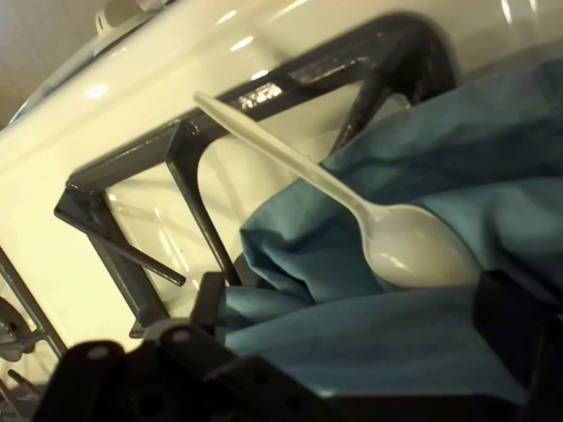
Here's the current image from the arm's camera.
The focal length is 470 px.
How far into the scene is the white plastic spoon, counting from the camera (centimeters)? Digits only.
17.0
